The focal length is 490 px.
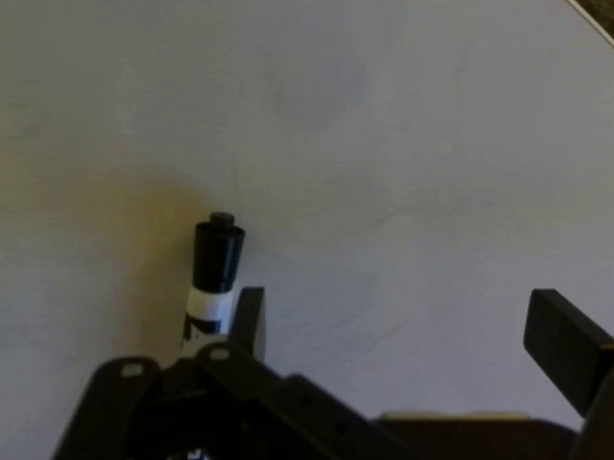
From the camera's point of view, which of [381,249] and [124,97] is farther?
[381,249]

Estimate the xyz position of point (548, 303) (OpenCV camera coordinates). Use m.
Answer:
(0.072, 0.022, 0.146)

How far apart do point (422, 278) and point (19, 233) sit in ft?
0.53

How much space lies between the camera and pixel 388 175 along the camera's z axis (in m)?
0.19

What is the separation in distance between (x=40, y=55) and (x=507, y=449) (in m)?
0.18

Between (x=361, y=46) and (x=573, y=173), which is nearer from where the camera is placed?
(x=361, y=46)

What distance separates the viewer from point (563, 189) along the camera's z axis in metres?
0.20

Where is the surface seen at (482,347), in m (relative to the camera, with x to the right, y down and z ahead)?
(0.079, 0.053, 0.220)

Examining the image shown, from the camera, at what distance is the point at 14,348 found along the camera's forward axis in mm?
199

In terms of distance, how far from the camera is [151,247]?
192mm

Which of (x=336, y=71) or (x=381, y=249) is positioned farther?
(x=381, y=249)

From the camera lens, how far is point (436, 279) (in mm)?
208

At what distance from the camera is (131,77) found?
174mm

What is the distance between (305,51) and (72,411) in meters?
0.18

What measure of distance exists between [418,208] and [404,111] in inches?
1.53

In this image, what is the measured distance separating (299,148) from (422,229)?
6.0cm

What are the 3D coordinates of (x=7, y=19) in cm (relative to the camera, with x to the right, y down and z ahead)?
(-10.1, -7.1, 16.5)

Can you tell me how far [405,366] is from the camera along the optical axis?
0.721ft

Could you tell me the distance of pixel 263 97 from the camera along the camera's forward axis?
0.592ft

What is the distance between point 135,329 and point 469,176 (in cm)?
15.0

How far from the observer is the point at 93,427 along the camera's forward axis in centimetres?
8.9
